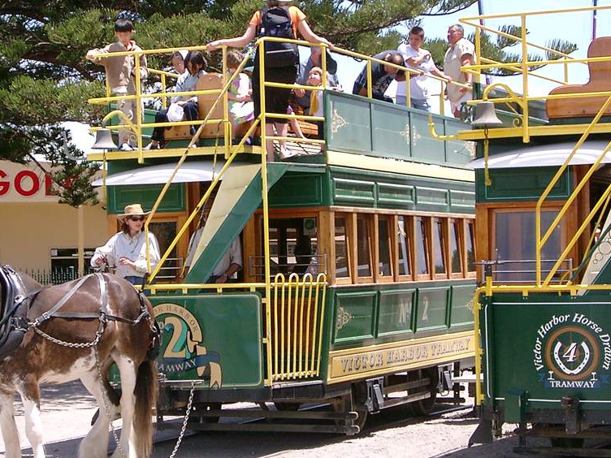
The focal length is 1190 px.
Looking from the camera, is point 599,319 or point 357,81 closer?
point 599,319

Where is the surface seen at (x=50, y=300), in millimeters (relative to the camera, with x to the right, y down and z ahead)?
(-2206, 616, 10264)

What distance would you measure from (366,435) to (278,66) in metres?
4.29

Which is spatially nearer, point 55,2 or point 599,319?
point 599,319

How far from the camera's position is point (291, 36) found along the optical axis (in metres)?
12.5

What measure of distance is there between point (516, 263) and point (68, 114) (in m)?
7.49

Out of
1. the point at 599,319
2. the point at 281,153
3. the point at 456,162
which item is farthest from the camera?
the point at 456,162

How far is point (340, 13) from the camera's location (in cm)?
1922

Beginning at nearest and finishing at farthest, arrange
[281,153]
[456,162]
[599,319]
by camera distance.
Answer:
1. [599,319]
2. [281,153]
3. [456,162]

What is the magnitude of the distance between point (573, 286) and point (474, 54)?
6833mm

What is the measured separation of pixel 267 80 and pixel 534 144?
2766 millimetres

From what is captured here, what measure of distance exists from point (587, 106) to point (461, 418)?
5.03 meters

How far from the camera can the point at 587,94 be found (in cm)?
1059

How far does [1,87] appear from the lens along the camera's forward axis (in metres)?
16.6

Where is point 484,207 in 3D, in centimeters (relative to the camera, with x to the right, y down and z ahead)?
(173, -21, 1154)

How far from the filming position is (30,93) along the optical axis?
16079 mm

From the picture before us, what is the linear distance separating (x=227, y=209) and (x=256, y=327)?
1202 millimetres

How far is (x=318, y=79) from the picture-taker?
1426 cm

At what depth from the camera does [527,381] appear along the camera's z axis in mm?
9956

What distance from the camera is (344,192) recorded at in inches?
504

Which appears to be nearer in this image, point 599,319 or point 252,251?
point 599,319

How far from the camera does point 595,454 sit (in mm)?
9973

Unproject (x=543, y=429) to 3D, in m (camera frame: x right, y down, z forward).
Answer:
(2.04, 1.71, 10.23)
